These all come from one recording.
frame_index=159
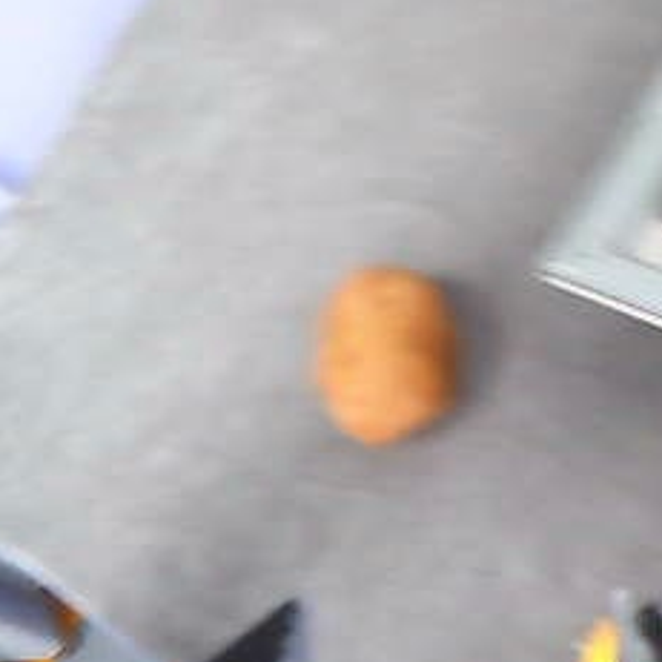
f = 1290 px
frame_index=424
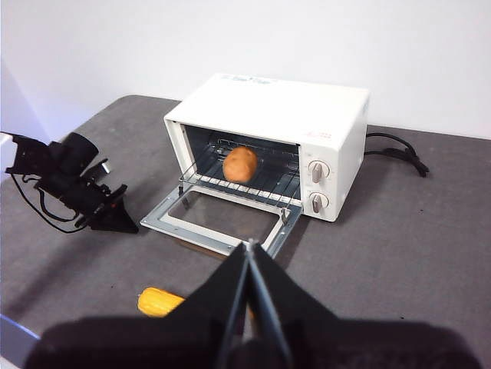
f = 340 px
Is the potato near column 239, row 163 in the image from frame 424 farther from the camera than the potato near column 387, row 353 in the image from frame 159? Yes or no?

yes

